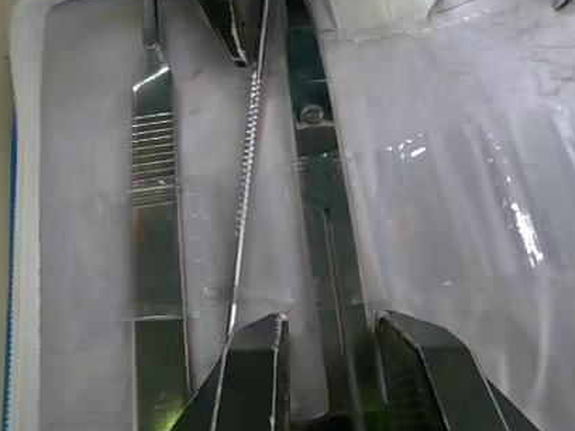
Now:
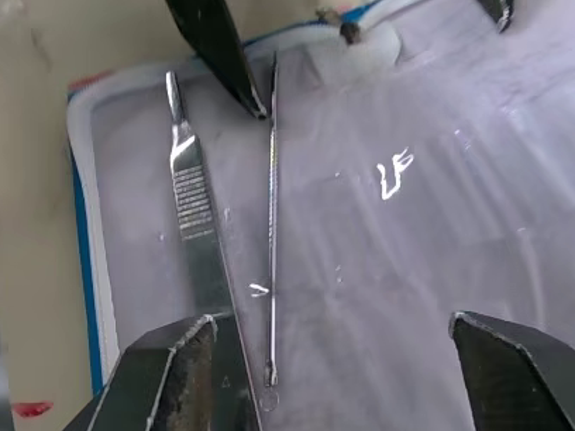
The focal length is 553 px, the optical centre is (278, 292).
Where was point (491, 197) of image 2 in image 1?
[512, 217]
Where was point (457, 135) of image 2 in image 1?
[485, 128]
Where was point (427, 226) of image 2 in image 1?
[430, 241]
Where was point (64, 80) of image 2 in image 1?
out of view
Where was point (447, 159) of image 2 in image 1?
[469, 157]
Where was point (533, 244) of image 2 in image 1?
[551, 287]
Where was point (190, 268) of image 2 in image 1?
[136, 247]
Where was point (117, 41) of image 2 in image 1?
out of view
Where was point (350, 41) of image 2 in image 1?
out of view
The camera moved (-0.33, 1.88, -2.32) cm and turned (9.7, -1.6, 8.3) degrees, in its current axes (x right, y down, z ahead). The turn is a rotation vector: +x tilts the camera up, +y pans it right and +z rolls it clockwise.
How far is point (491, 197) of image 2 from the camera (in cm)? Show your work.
Same point in image 1: (512, 217)
Lens distortion: small
Corrected for the turn = (512, 217) rotated by (-9.7, 1.6, -8.3) degrees = (520, 276)
Shift in y = 276 - 197 = 79 px
Pixels from centre = 276 - 292 = -16 px
Depth = (focal length * move down - pixels from centre * move ahead) / shift = (553 * 1.88 - (-16) * (-2.32)) / 79 = (1039.64 - 37.12) / 79 = 1002.52 / 79 = 12.7 cm
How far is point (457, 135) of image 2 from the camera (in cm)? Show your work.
Same point in image 1: (485, 128)
Lens distortion: small
Corrected for the turn = (485, 128) rotated by (-9.7, 1.6, -8.3) degrees = (476, 196)
Shift in y = 196 - 135 = 61 px
Pixels from centre = 196 - 292 = -96 px
Depth = (focal length * move down - pixels from centre * move ahead) / shift = (553 * 1.88 - (-96) * (-2.32)) / 61 = (1039.64 - 222.72) / 61 = 816.92 / 61 = 13.4 cm
